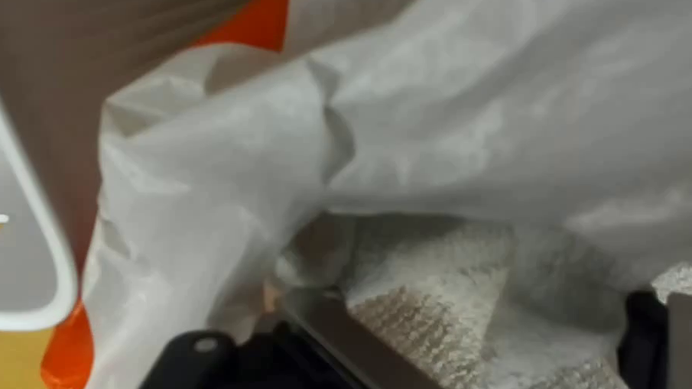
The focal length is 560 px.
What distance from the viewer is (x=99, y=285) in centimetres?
14.0

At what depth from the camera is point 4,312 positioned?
165mm

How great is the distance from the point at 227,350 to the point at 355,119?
51 mm

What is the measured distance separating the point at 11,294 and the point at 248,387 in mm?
106

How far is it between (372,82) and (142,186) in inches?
2.19

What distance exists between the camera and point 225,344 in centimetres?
11.1

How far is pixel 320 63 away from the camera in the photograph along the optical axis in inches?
3.96

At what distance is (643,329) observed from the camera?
5.36 inches

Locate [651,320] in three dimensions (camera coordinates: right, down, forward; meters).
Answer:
(0.075, 0.031, 0.134)

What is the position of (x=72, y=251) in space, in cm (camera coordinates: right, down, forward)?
(-7.0, 1.5, 14.6)

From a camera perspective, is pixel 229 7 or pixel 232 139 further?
pixel 229 7

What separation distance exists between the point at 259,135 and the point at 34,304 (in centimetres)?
9.8

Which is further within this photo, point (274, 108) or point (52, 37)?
point (52, 37)

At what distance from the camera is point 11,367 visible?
486mm

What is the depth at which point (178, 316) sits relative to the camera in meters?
0.135

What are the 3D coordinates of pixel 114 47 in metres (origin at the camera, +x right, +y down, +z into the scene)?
(-0.069, -0.044, 0.170)

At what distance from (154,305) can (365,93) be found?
0.251 feet

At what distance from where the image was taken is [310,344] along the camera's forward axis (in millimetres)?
109

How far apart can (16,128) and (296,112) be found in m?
0.076

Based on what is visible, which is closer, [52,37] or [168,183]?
[168,183]

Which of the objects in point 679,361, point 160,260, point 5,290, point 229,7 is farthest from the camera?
point 229,7

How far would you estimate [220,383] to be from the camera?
0.350ft

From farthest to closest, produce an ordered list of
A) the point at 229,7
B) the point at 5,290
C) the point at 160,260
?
the point at 229,7 > the point at 5,290 > the point at 160,260
